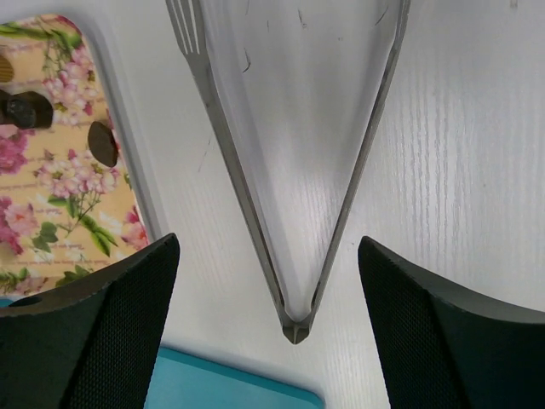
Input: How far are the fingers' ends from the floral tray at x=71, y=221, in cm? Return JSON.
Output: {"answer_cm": 21.7}
